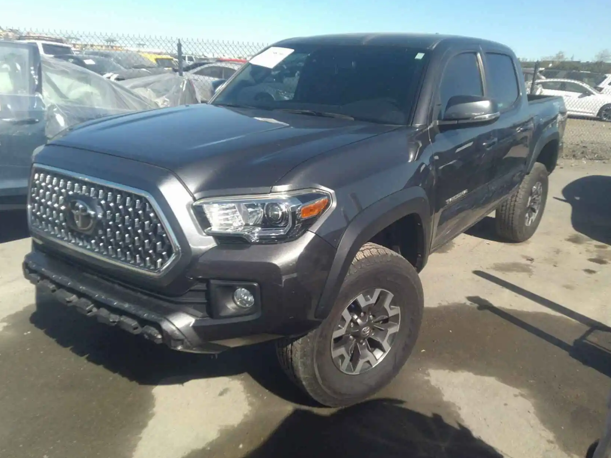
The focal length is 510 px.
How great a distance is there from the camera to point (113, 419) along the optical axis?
2739 millimetres

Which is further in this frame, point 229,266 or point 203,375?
point 203,375

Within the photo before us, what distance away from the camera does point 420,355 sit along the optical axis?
3.38 metres

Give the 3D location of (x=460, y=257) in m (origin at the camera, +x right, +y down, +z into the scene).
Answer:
(1.59, 0.29, 5.16)

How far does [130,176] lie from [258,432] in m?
1.45

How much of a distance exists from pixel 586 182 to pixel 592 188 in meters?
0.37

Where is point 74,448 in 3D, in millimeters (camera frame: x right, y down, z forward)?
(-1134, 1078, 2535)

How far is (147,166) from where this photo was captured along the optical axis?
231 centimetres

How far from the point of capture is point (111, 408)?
282 cm

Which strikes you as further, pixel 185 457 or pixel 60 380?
pixel 60 380

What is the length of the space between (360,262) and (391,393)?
933 millimetres

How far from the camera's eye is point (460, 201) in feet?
11.8

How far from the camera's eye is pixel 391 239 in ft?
10.4

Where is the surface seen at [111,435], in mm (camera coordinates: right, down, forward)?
(-990, 1057, 2629)

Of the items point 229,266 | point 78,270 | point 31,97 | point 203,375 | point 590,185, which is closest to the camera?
point 229,266

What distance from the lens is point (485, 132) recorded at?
3799 millimetres

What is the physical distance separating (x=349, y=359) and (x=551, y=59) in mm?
40997

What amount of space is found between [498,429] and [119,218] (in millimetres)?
2224

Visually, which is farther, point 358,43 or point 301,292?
point 358,43

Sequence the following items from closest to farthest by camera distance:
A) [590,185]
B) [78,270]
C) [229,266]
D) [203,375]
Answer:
[229,266] < [78,270] < [203,375] < [590,185]

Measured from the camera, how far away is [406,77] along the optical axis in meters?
3.30

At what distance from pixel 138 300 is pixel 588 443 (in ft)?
7.88

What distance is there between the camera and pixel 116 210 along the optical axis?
2.37 m
